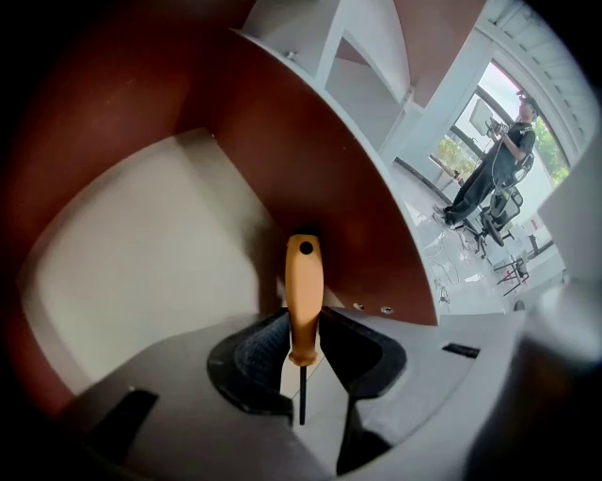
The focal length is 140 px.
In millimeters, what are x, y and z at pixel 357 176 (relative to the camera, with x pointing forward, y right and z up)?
(68, 29, 32)

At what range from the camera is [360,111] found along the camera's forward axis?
400mm

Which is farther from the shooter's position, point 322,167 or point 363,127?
point 363,127

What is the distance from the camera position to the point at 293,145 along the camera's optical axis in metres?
0.078

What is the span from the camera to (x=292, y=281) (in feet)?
0.314

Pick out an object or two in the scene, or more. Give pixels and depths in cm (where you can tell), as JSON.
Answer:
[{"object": "open drawer", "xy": [142, 255]}, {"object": "screwdriver", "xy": [301, 300], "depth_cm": 9.4}]

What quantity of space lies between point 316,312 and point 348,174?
0.092m

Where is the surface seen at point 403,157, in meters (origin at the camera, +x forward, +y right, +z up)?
(1.962, 1.736, 1.398)

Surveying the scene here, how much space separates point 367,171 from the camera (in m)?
0.063

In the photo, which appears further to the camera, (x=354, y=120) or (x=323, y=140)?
(x=354, y=120)

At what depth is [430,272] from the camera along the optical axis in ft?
0.240

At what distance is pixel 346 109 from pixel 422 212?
150.0 cm

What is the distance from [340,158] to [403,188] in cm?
195.8

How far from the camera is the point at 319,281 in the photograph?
9.8 centimetres

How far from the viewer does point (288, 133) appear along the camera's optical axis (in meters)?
0.075

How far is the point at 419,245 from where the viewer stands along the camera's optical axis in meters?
0.068

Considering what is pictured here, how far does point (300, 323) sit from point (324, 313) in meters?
0.019

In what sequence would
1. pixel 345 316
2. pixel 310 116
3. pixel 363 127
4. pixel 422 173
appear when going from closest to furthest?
pixel 310 116 < pixel 345 316 < pixel 363 127 < pixel 422 173
